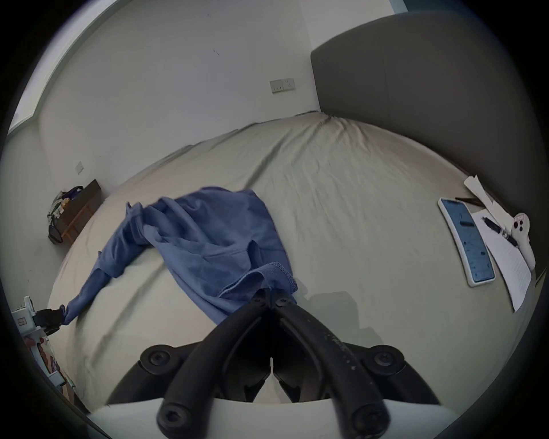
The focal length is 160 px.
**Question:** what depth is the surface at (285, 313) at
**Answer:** 7.4 cm

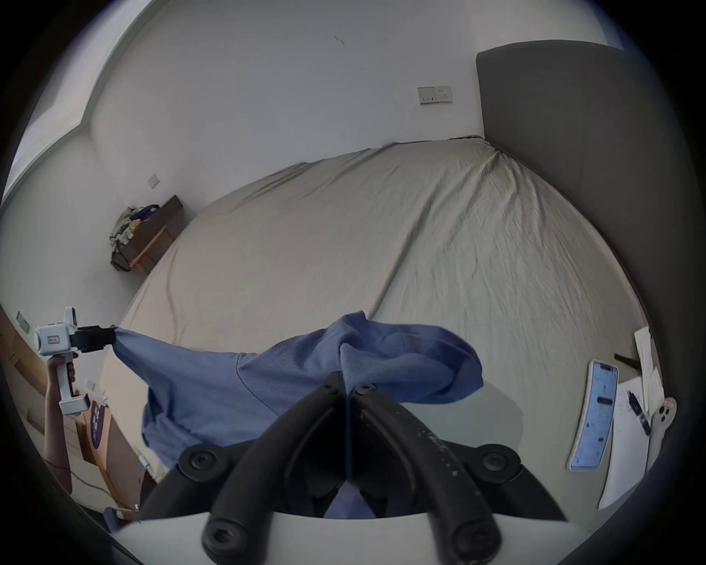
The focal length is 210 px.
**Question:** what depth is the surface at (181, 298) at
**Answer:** 55.3 cm

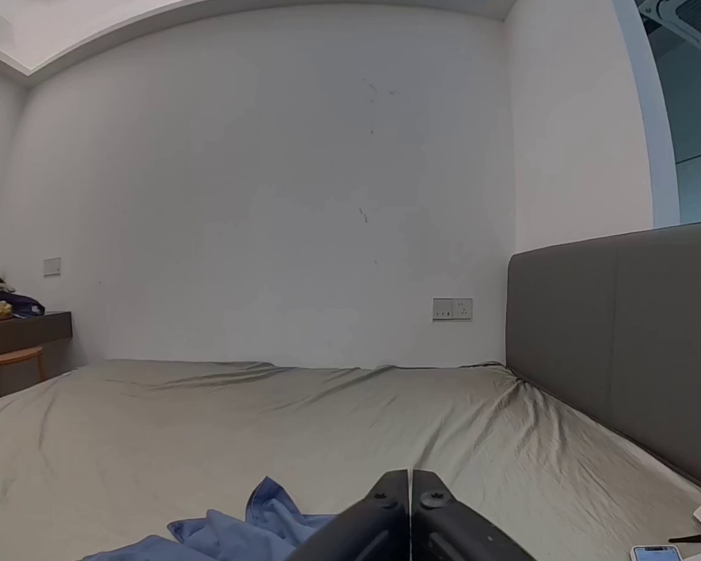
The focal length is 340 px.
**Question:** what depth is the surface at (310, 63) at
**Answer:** 149.7 cm

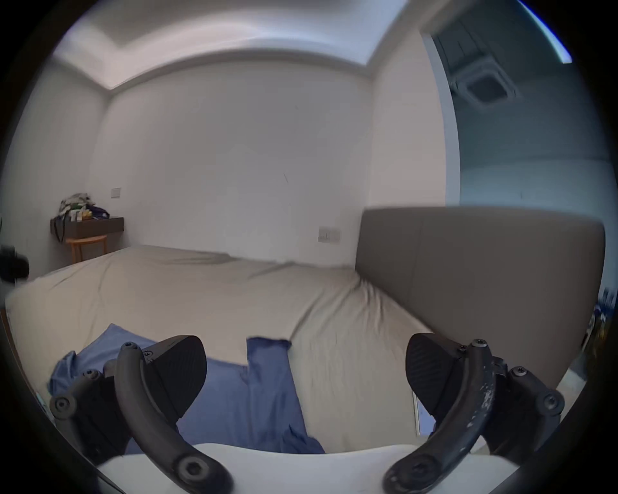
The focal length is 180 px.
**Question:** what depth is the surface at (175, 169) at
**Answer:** 120.0 cm

